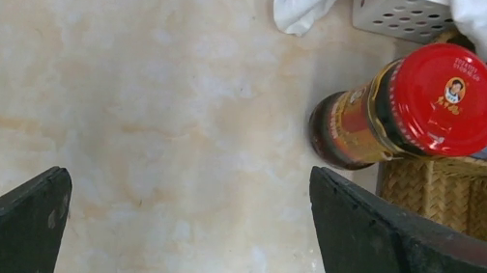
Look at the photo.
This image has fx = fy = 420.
how much further forward from fingertips to the white basket at x=408, y=15
[1] 21cm
[2] 10cm
=> [1]
Could you work out how far sideways the hand needs to shift to line up with the white basket at x=408, y=15?
[1] left 18cm
[2] right 18cm
=> [2]
